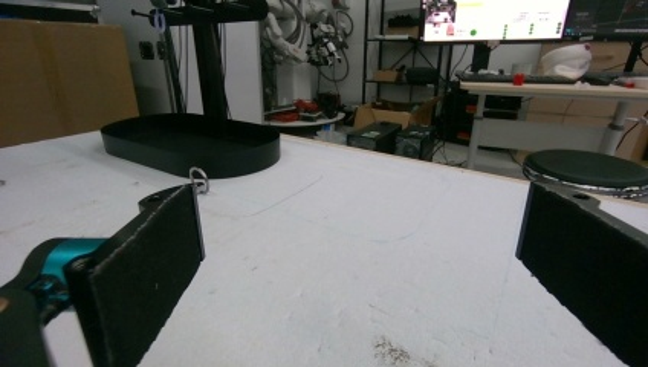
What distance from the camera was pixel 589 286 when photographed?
7.2 cm

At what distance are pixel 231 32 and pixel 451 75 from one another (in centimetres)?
186.1

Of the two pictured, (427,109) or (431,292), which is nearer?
(431,292)

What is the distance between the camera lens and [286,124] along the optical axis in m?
2.85

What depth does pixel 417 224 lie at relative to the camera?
285mm

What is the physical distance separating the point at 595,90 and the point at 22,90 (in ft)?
7.46

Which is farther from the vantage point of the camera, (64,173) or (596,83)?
(596,83)

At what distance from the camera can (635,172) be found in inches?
35.16

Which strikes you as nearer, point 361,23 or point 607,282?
point 607,282

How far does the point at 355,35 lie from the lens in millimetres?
3186

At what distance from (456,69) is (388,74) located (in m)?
0.58

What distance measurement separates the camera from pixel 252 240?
26.3 centimetres

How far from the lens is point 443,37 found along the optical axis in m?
1.55

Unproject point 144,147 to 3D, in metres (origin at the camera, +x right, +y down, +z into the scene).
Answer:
(-0.221, -0.045, 0.408)

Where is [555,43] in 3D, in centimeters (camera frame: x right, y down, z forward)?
(98.4, -59.4, 139.2)

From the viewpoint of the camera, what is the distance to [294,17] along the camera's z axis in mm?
2826

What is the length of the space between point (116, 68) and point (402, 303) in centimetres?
206.3

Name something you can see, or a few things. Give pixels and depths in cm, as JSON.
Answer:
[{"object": "tray", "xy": [191, 146], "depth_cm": 50.5}]
